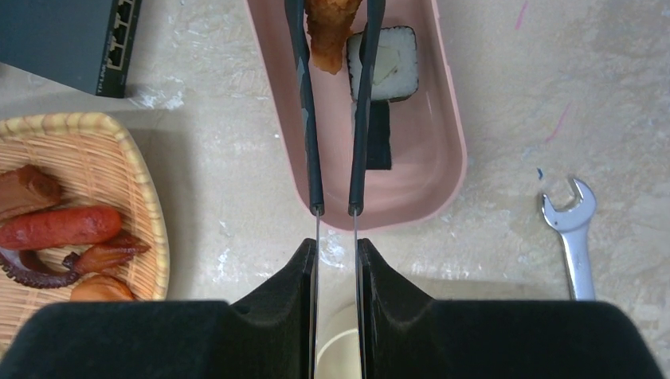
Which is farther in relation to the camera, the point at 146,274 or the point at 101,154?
the point at 146,274

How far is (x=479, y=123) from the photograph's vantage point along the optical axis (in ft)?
0.751

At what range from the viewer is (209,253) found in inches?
10.55

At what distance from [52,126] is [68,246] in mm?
103

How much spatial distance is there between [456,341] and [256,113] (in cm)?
23.3

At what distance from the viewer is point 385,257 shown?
25.3cm

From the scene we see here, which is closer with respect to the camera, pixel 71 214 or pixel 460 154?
pixel 460 154

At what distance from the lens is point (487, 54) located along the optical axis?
221mm

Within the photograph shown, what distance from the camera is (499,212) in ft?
0.779

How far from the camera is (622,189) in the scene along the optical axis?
0.740ft

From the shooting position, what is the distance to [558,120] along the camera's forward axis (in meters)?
0.223

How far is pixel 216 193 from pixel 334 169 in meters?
0.091

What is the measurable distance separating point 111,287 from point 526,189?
0.307 m

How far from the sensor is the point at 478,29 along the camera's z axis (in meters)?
0.219

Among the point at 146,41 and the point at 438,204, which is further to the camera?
the point at 146,41

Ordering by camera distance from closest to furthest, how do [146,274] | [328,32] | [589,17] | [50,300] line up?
[328,32], [589,17], [146,274], [50,300]

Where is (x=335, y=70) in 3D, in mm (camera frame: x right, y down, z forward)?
(0, -71, 206)

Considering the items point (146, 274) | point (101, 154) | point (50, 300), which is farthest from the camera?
point (50, 300)

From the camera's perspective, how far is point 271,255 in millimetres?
263

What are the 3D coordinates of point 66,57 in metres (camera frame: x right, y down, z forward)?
(-0.174, -0.086, 0.227)

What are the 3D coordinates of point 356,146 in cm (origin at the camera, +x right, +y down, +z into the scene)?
(0.9, -1.7, 14.1)

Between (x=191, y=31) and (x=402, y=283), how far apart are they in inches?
9.09

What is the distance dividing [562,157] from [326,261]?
0.585 feet
